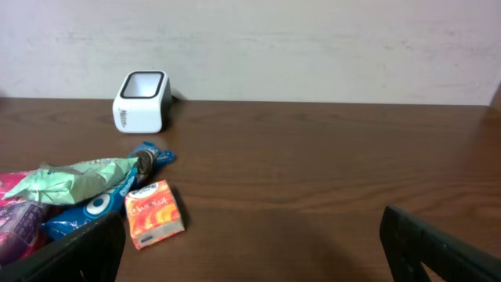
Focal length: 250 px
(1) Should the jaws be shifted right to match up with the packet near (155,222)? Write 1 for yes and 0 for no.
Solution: 0
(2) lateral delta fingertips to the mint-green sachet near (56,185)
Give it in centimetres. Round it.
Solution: Left by 19 centimetres.
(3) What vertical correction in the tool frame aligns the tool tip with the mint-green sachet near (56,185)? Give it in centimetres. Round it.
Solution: Down by 7 centimetres.
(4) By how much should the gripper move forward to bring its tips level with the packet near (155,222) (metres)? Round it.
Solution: 0.13 metres.
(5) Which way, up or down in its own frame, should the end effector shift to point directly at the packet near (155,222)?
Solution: Down.
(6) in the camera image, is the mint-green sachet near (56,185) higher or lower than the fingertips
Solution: Higher.
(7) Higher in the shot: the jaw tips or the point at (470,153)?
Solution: The point at (470,153).
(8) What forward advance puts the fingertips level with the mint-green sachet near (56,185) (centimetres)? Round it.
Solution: 13 centimetres.
